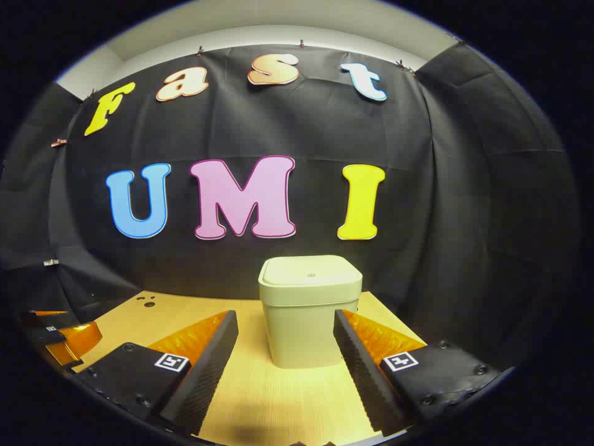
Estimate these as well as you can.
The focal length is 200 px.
<question>What's the depth of the spot at x=447, y=272 in this frame? Use a full sentence.</question>
<answer>The spot at x=447, y=272 lies at roughly 0.610 m from the camera.</answer>
<question>depth from camera for the bin near x=309, y=310
Use a full sentence.</question>
<answer>In this image, the depth of the bin near x=309, y=310 is roughly 0.335 m.</answer>
<question>how far is it the bin near x=309, y=310 to the spot at x=211, y=124
Use a full sentence.</question>
<answer>Between the bin near x=309, y=310 and the spot at x=211, y=124, the distance is 0.690 m.</answer>
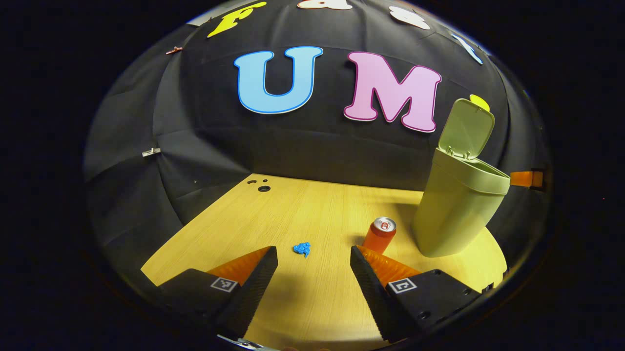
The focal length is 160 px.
<question>What's the depth of the spot at x=403, y=206 in this frame? Use a full sentence.</question>
<answer>The spot at x=403, y=206 lies at roughly 0.548 m from the camera.</answer>
<question>depth from camera for the wooden table near x=293, y=214
Use a full sentence.</question>
<answer>In this image, the depth of the wooden table near x=293, y=214 is roughly 0.498 m.</answer>
<question>how far is it the spot at x=403, y=206 to the wooden table near x=293, y=214
Use a full sentence.</question>
<answer>Between the spot at x=403, y=206 and the wooden table near x=293, y=214, the distance is 0.434 m.</answer>
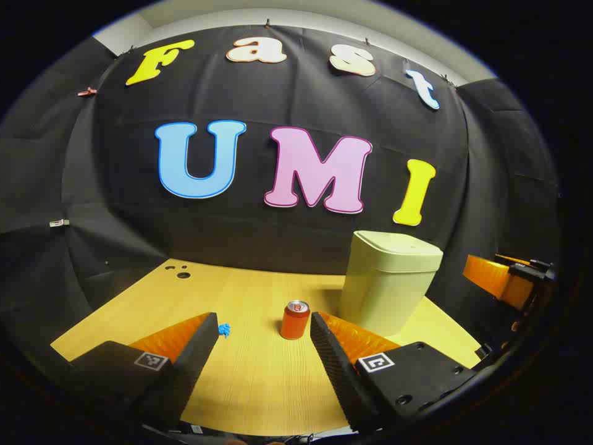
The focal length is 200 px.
<question>What's the depth of the pale green bin near x=388, y=282 in this frame? Use a full sentence.</question>
<answer>The pale green bin near x=388, y=282 lies at roughly 0.395 m from the camera.</answer>
<question>depth from camera for the orange pop can near x=294, y=319
Use a full sentence.</question>
<answer>In this image, the depth of the orange pop can near x=294, y=319 is roughly 0.420 m.</answer>
<question>how far is it the spot at x=411, y=319 to the small blue crumpled paper near x=223, y=329
Use a full sentence.</question>
<answer>Between the spot at x=411, y=319 and the small blue crumpled paper near x=223, y=329, the distance is 0.615 m.</answer>
